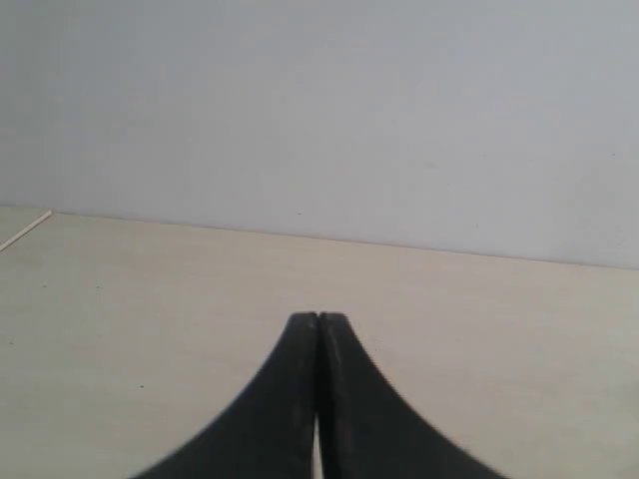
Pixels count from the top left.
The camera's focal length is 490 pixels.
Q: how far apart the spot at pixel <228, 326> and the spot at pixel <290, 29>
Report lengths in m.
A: 0.338
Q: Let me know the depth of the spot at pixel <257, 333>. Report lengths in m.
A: 0.484
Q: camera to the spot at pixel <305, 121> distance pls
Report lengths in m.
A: 0.617
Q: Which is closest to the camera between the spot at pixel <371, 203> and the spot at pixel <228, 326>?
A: spot at pixel <228, 326>
